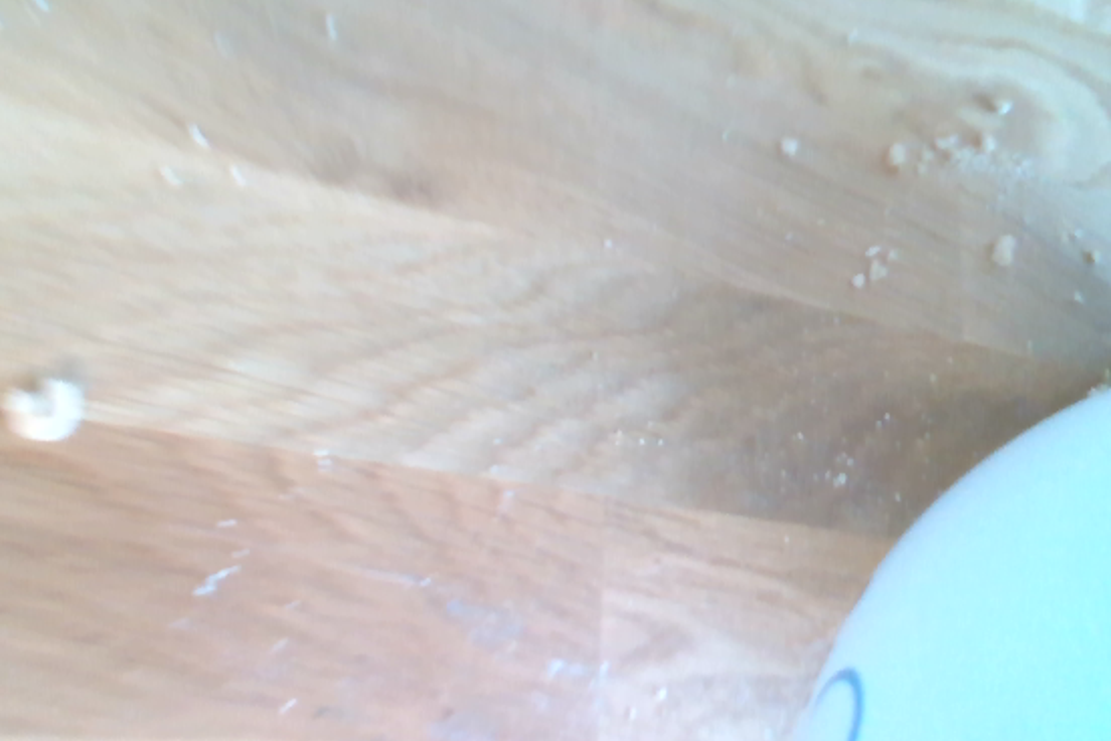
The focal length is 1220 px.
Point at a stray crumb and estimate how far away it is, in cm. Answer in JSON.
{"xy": [43, 407], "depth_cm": 19.1}
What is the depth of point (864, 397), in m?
0.270
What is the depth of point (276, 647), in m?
0.204
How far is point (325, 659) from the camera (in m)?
0.207
